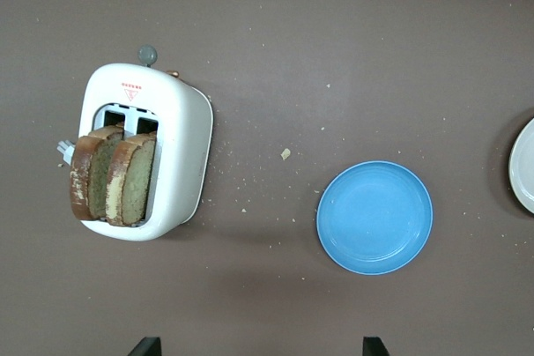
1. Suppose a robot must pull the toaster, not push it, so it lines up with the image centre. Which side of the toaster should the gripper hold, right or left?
right
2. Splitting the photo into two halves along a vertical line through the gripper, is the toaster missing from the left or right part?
right
